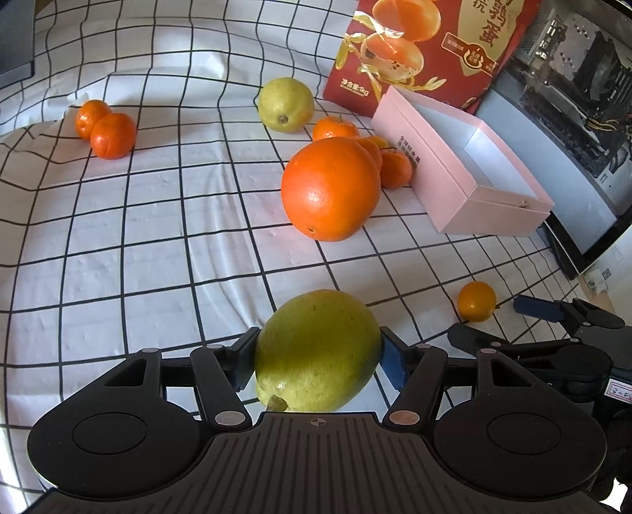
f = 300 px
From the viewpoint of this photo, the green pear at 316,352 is 10.9 centimetres away.
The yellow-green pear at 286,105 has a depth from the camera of 25.6 centimetres.
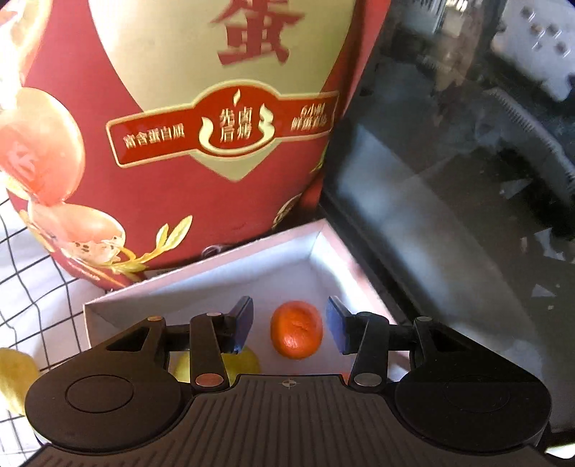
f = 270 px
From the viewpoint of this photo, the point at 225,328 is 9.7 centimetres away.
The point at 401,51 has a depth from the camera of 17.3 centimetres.
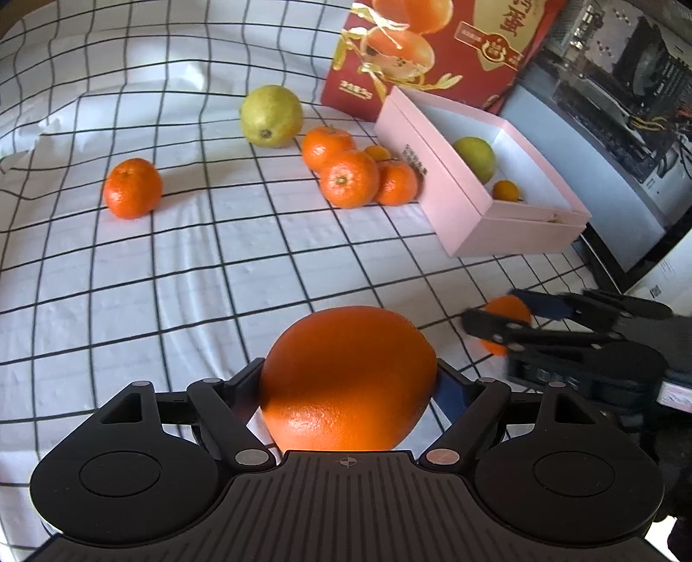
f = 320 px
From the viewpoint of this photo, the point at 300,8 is 28.1 centimetres away.
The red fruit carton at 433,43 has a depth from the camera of 28.2 centimetres.
